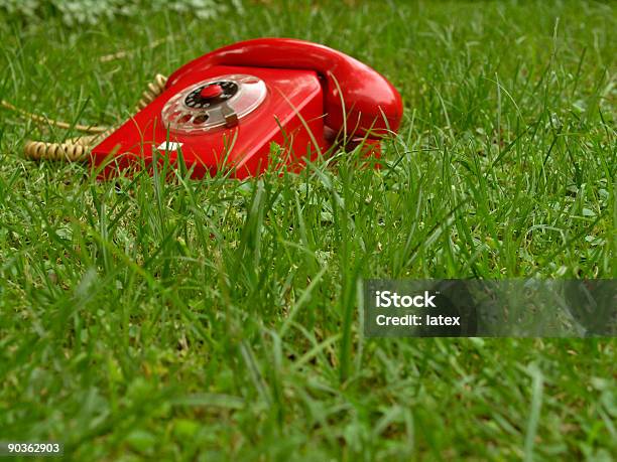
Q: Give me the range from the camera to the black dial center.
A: 0.967 meters
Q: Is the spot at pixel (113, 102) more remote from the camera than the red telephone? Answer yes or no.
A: Yes
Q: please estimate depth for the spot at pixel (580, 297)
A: 0.759 meters
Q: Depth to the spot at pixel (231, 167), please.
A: 0.907 meters
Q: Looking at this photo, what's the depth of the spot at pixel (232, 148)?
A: 0.919 meters
